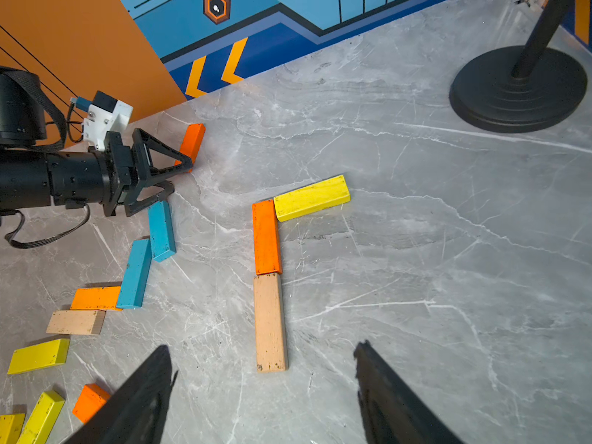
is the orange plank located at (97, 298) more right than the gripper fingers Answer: No
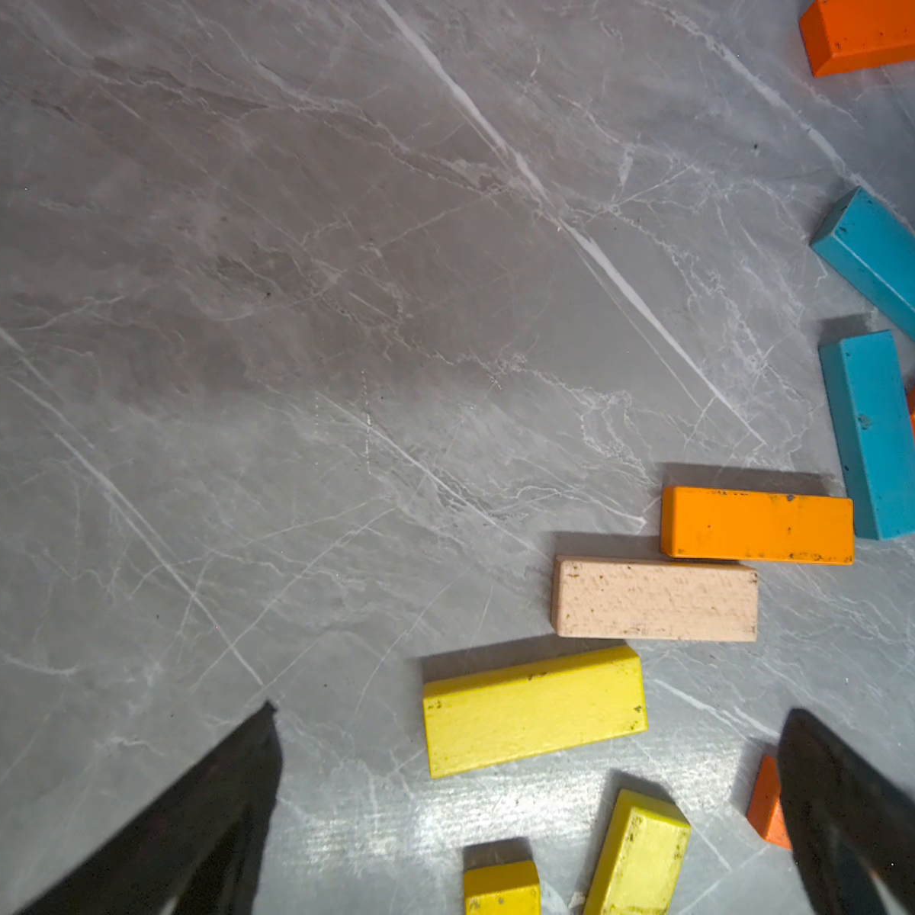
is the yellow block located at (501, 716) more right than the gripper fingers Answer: No
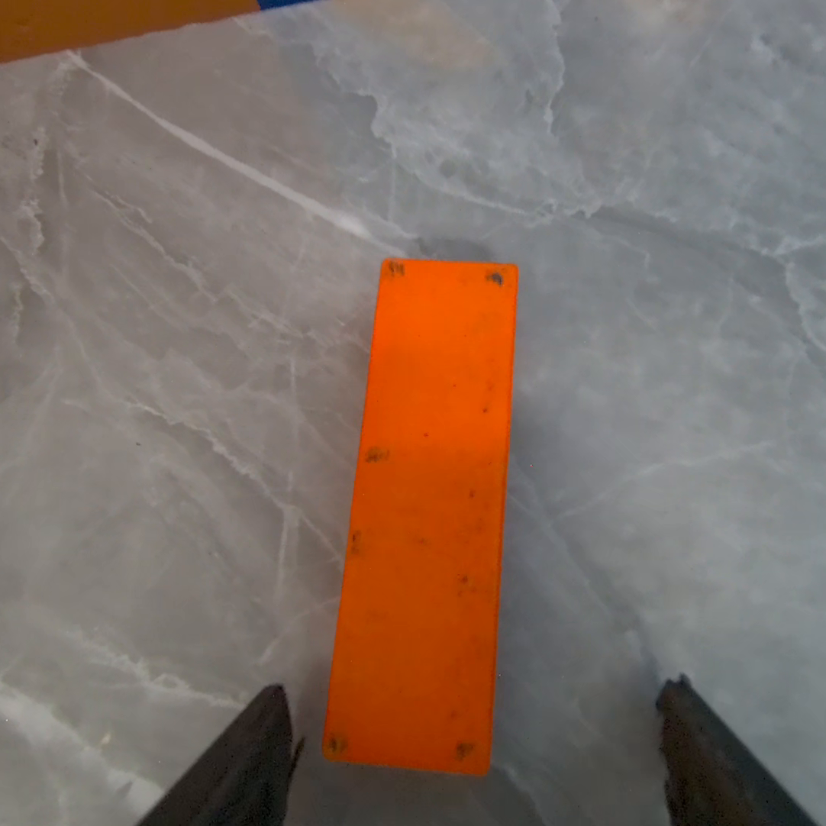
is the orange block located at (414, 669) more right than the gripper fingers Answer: No
